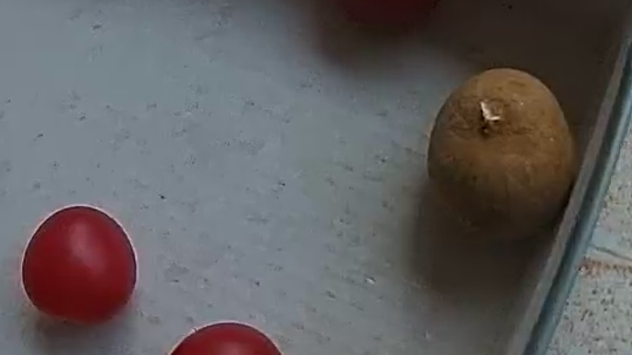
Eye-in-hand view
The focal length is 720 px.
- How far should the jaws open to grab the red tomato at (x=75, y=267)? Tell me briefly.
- About 2.1 centimeters, judging by the image.
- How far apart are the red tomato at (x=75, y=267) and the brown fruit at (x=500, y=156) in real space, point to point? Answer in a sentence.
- I get 7.4 centimeters.
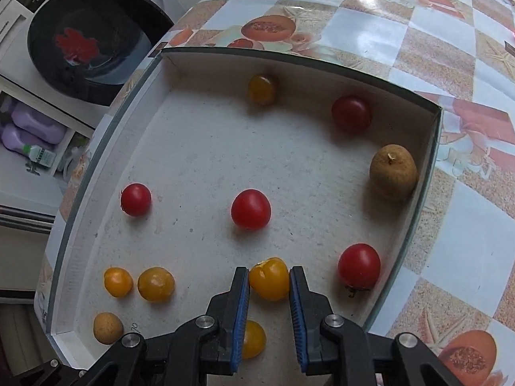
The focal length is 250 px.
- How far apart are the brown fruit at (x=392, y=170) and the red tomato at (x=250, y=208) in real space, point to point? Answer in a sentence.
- I get 7.3 centimeters.
